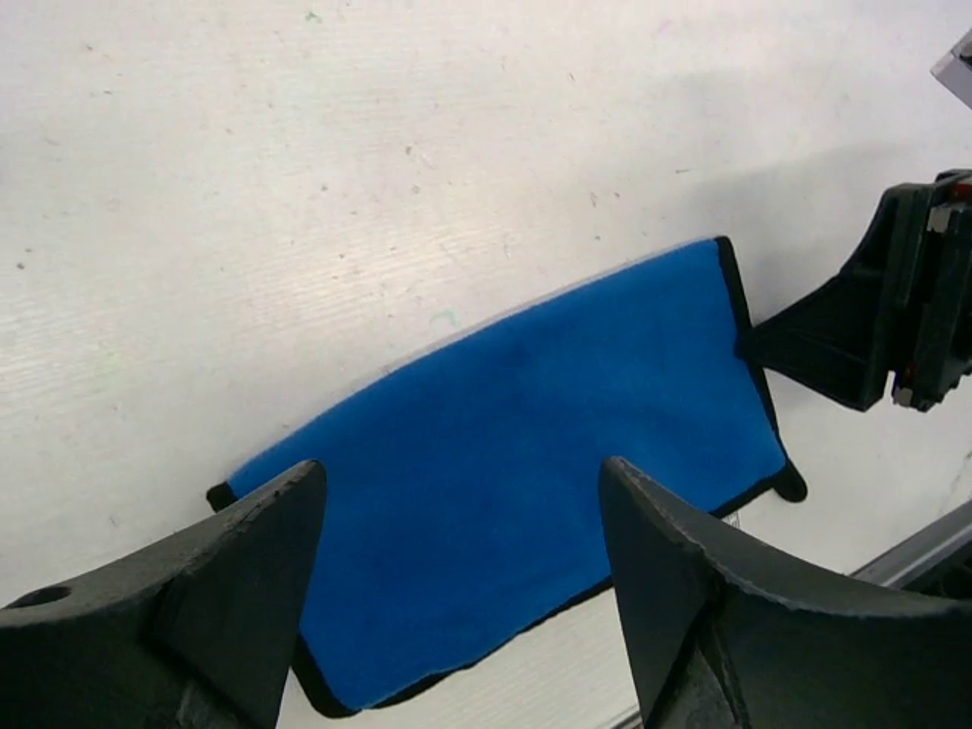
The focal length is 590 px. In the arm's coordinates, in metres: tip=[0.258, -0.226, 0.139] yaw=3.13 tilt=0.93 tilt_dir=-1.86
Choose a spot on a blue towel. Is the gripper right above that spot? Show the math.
Blue towel: pixel (517, 457)
Going straight down, the gripper lands at: (379, 434)
Gap right in the picture: about 0.065 m
Gap up in the picture: about -0.012 m
Picture right, in the arm's axes = (cos(yaw), sin(yaw)) = (cos(3.13), sin(3.13)) = (-1.000, 0.012)
Picture up, in the arm's axes = (-sin(yaw), cos(yaw)) = (-0.012, -1.000)
Move = gap right * picture right + gap up * picture up = 0.065 * (-1.000, 0.012) + (-0.012) * (-0.012, -1.000) = (-0.065, 0.013) m
Target = tip + move = (0.258, -0.226) + (-0.065, 0.013) = (0.193, -0.213) m
Distance to move = sqrt((-0.065)^2 + 0.013^2) = 0.066 m
Lined up (within 0.02 m)? 0.066 >= 0.02, so no
